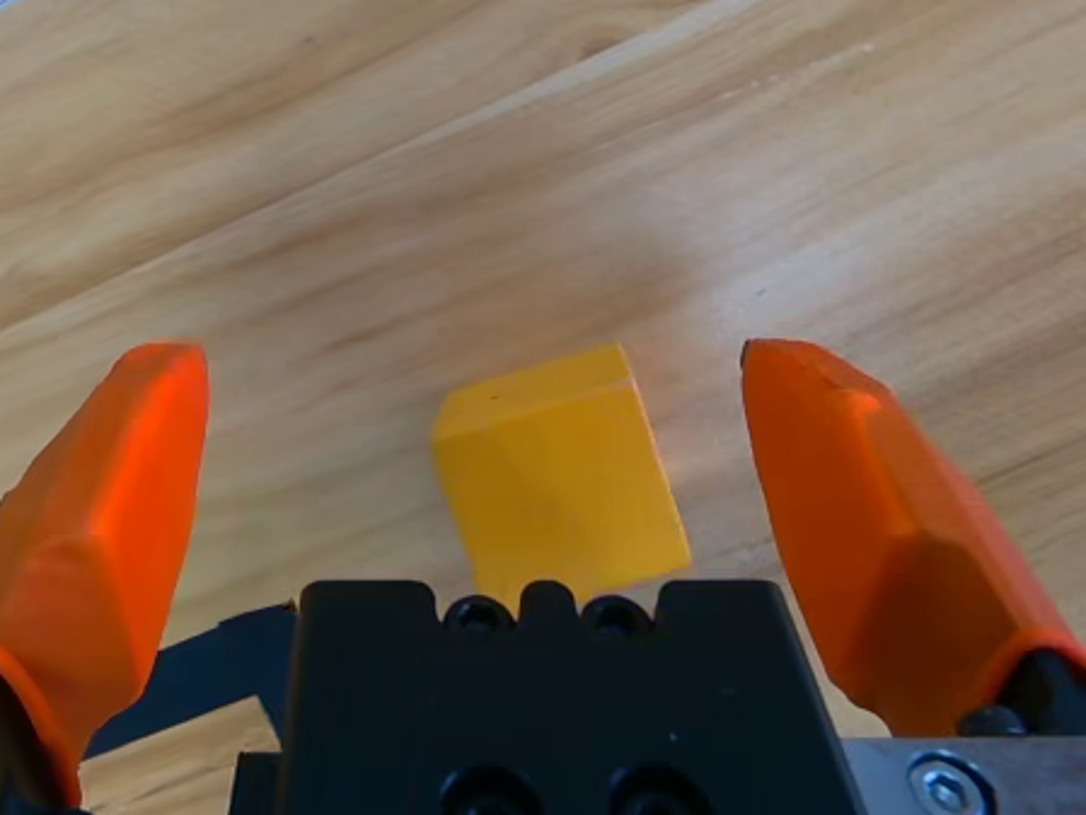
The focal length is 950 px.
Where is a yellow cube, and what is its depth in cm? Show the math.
Position in the image: (552, 477)
Opposite edges: (455, 516), (655, 451)
Size in pixels = sqrt((655 - 455)**2 + (516 - 451)**2) = 210 px
Real size ~ 3.9 cm
Depth = focal length * real size / size in pixels = 950 * 3.9 / 210 = 17.6 cm
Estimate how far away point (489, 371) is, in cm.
21.4
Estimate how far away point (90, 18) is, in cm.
20.7
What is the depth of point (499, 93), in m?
0.202
